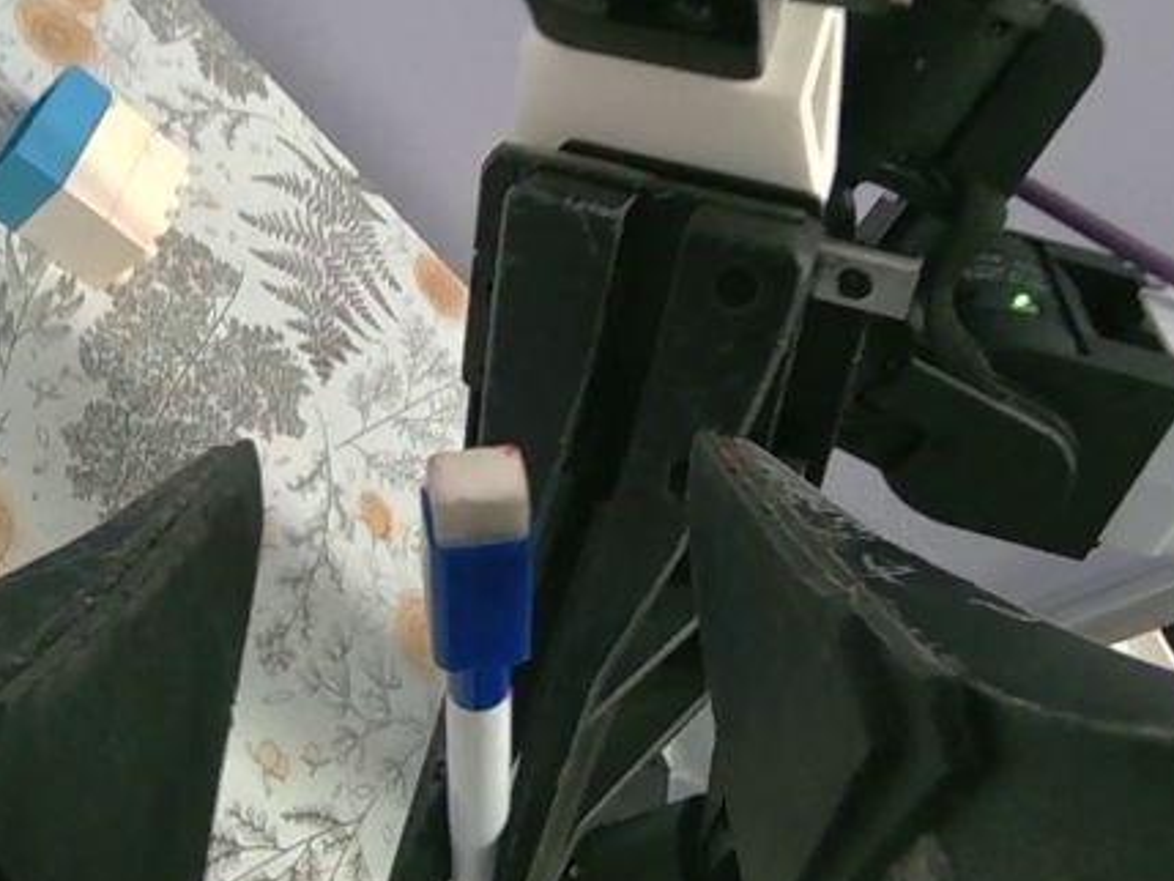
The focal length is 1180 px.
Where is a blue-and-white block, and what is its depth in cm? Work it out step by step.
Pixel: (86, 179)
Endpoints: (16, 125), (161, 234)
Span in the image = √((161 − 16)² + (234 − 125)²) = 181 px
True span ≈ 6.3 cm
Depth = focal length × true span / span in the image = 1180 × 6.3 / 181 = 41.1 cm
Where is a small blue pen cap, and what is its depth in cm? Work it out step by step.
Pixel: (472, 496)
Endpoints: (428, 579), (532, 574)
Span in the image = √((532 − 428)² + (579 − 574)²) = 104 px
True span ≈ 1.3 cm
Depth = focal length × true span / span in the image = 1180 × 1.3 / 104 = 14.8 cm
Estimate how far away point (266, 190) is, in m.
0.57
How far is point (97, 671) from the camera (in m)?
0.08
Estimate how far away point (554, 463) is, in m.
0.20
